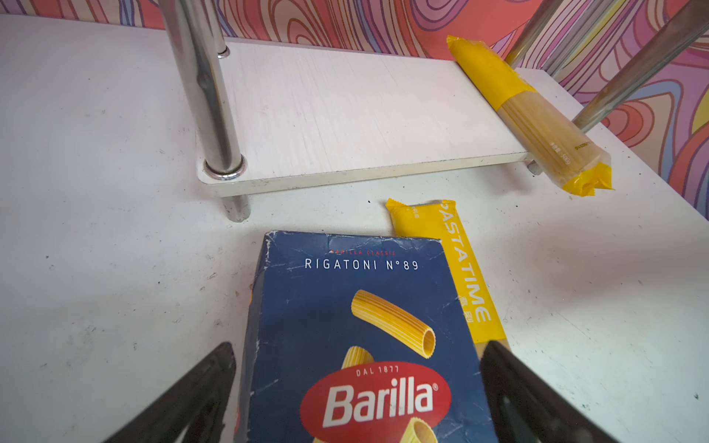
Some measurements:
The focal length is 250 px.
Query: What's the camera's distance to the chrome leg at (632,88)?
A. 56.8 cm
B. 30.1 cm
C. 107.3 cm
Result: B
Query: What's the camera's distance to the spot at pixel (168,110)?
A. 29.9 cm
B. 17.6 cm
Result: A
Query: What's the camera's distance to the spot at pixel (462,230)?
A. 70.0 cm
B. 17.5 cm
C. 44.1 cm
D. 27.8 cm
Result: D
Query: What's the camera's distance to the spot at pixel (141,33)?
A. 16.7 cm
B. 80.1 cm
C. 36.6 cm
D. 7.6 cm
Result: C
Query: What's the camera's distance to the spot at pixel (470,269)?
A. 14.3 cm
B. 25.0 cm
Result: B
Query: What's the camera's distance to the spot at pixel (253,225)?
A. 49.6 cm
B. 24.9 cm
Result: B
